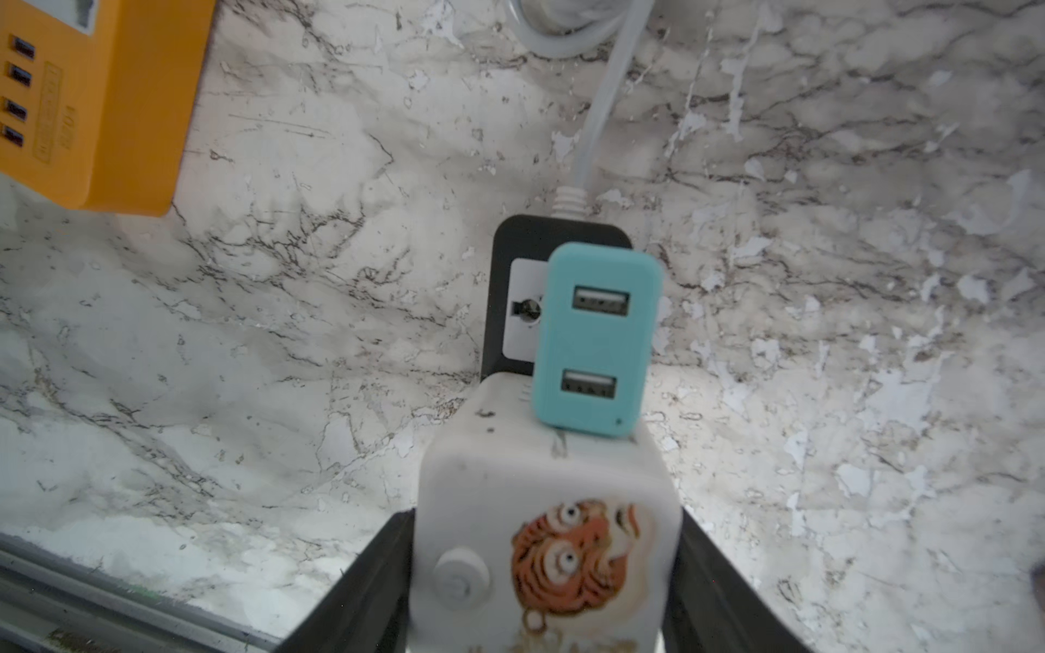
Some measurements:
compared to the orange cube adapter, the teal plug is more to the right in this shot.
Pushing the orange cube adapter to the teal plug moves it, in depth from the camera, closer
The answer for where the orange cube adapter is vertically in the image relative to the teal plug is up.
